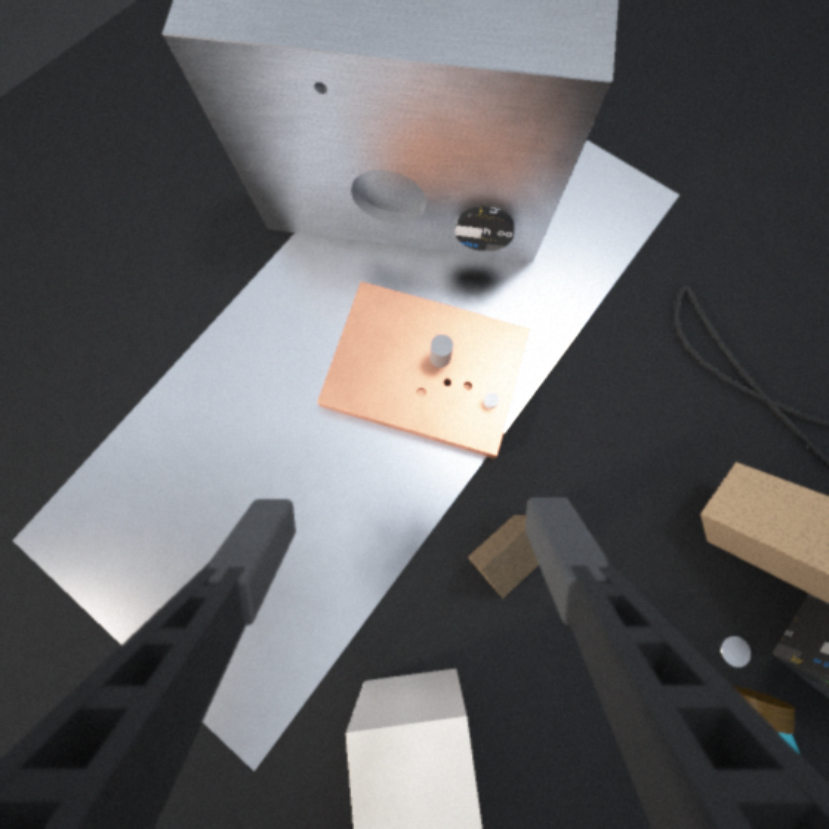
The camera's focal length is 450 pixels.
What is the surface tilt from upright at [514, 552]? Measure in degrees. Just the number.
25
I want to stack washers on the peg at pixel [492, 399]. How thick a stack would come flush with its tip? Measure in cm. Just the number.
0.8
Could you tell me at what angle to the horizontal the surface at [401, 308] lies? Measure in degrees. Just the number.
0
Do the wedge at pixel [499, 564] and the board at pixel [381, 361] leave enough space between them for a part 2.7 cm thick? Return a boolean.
true
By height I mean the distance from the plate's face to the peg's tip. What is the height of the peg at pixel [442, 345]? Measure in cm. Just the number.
2.5
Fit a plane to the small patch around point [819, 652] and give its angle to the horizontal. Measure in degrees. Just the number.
90
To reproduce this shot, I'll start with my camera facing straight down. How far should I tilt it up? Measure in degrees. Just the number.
13
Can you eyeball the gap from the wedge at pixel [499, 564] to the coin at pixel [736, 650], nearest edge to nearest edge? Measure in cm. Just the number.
12.2
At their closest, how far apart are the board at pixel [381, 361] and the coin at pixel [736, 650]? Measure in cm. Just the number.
18.9
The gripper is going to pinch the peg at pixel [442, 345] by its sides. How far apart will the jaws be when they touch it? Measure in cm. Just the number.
1.6
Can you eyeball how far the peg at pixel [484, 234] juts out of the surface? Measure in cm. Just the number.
0.6
